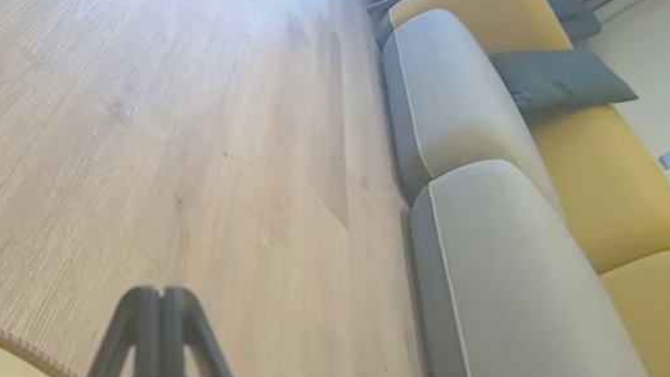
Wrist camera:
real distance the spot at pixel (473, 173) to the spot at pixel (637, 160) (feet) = 2.9
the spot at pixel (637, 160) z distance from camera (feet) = 8.4
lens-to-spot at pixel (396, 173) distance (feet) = 7.4
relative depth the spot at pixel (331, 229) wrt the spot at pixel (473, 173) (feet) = -1.5
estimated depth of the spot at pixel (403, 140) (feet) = 7.6
